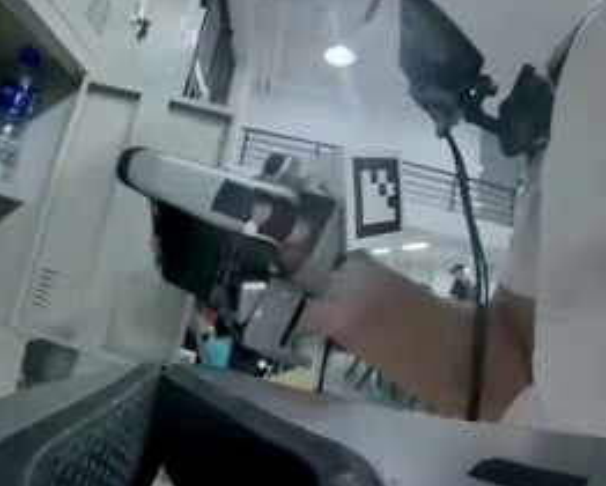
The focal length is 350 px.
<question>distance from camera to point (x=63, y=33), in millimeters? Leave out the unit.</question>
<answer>337</answer>
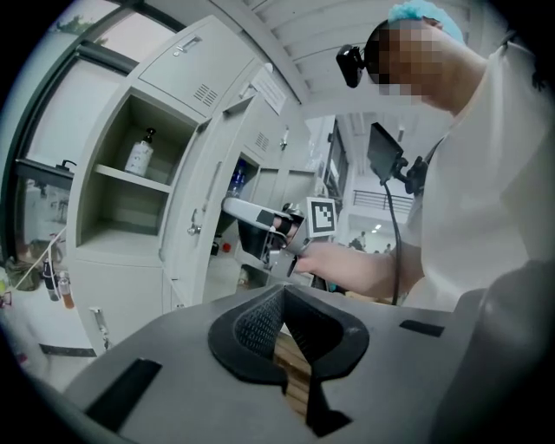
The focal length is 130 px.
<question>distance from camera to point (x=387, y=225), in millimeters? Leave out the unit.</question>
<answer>4573</answer>
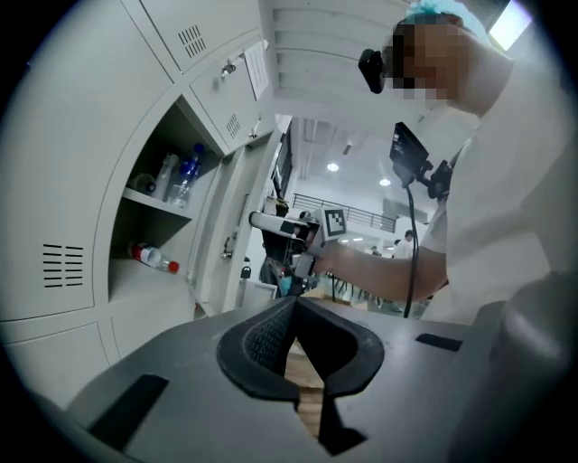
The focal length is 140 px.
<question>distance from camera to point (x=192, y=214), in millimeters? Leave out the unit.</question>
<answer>396</answer>
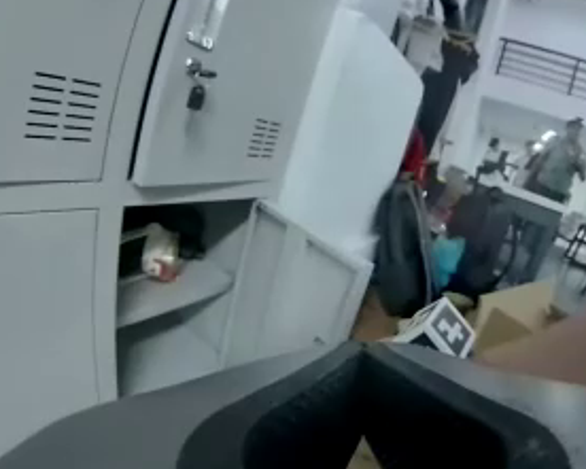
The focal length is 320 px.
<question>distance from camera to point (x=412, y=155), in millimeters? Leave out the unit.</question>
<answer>1096</answer>
